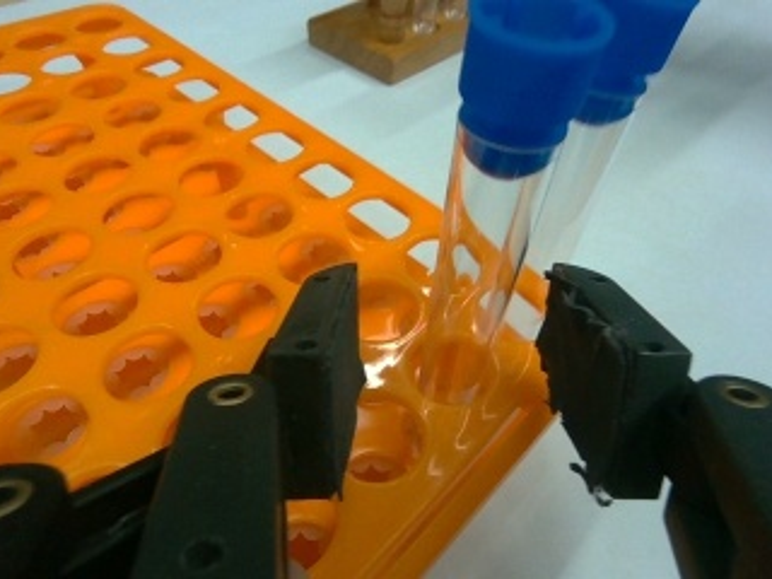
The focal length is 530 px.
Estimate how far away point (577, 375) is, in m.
0.085
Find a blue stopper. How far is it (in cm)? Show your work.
Pixel: (534, 39)
Edge pixels: (462, 75), (584, 94)
Apparent size = √((584 - 462)² + (94 - 75)²) = 123 px
Physical size ≈ 1.4 cm
Distance = focal length · physical size / apparent size = 530 · 1.4 / 123 = 6.0 cm
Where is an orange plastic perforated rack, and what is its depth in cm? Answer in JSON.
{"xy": [126, 206], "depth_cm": 14.3}
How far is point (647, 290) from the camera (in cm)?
20.0
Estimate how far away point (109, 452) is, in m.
0.097
